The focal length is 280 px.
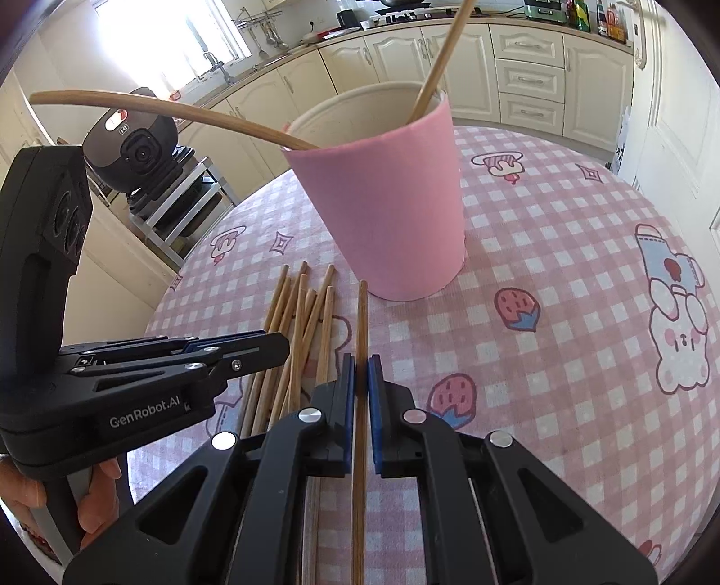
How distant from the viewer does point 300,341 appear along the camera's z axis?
173 millimetres

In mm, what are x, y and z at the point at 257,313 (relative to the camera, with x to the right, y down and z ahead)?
(-79, 16, 205)

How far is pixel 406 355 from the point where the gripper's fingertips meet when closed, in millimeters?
34

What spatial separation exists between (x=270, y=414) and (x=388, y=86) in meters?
0.204

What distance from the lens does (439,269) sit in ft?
0.502

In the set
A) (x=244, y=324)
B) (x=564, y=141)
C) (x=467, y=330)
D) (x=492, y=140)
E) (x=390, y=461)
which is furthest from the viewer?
(x=564, y=141)

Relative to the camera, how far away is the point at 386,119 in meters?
0.129

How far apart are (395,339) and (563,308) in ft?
0.345

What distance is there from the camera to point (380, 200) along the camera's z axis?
0.106m

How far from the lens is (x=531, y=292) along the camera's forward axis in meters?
0.145

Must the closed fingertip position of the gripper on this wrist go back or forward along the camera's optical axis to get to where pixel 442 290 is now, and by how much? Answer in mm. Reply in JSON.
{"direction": "forward", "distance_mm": 38}

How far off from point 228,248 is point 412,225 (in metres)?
0.223

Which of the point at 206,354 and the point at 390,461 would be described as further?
the point at 206,354

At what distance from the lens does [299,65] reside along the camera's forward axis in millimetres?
1358

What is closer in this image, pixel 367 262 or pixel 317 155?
pixel 317 155

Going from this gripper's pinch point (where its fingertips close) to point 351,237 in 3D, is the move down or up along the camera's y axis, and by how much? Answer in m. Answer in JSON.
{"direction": "up", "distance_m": 0.063}

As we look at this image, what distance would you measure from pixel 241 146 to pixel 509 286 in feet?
5.376

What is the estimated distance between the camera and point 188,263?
288mm

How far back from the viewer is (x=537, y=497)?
0.044 metres

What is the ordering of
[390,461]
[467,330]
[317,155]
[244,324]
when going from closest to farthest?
[390,461] < [317,155] < [467,330] < [244,324]

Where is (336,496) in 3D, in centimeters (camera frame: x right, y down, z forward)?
(-1.2, 10.8, 11.9)

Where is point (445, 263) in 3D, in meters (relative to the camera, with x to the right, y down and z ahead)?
(0.049, -0.017, 0.153)

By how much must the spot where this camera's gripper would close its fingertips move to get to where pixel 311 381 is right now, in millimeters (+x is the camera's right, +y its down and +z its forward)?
(-30, 17, 32)

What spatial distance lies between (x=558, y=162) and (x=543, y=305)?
16.2cm

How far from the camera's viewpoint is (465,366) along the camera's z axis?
0.451 ft

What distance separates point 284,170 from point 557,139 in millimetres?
1743
